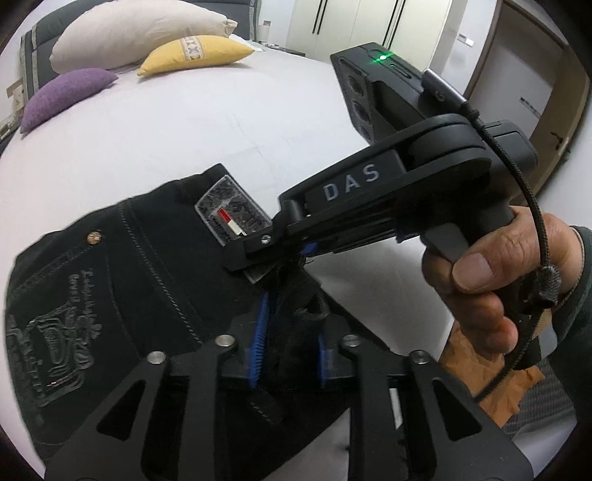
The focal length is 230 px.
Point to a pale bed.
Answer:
(184, 125)

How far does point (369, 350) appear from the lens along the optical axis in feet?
0.253

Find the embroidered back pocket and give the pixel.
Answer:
(55, 333)

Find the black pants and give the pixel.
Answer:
(122,266)

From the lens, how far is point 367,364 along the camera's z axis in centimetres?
7.0

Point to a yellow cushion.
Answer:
[195,55]

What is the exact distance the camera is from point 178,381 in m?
0.067

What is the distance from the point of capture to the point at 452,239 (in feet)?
0.315

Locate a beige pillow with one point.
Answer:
(140, 29)

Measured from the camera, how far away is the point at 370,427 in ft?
0.142

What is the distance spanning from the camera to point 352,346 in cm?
8.1

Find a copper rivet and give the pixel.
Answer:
(94, 236)
